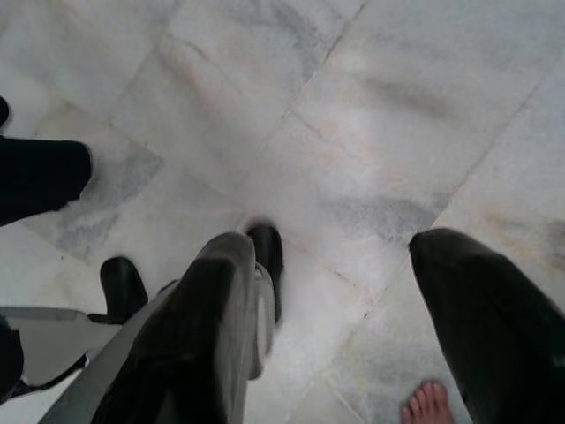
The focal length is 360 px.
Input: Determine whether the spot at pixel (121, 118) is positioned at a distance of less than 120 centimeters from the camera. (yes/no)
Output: yes
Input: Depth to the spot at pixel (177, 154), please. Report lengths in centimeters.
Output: 64.3
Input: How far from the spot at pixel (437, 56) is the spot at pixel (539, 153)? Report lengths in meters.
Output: 0.235
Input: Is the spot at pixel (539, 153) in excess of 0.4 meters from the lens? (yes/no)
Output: yes
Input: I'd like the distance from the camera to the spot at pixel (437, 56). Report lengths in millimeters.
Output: 603
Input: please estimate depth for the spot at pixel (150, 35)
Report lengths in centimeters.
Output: 64.6
